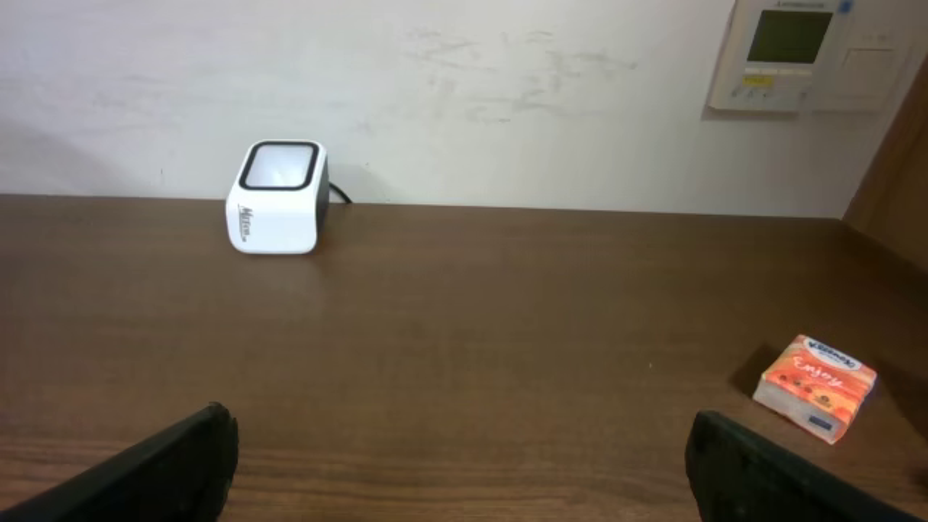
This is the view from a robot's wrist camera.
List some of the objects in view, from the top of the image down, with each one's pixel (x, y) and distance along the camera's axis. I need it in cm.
1. white wall thermostat: [773, 54]; 53.0 cm
2. white wall switch: [872, 63]; 53.9 cm
3. white barcode scanner box: [277, 202]; 46.8 cm
4. orange tissue pack: [815, 384]; 31.9 cm

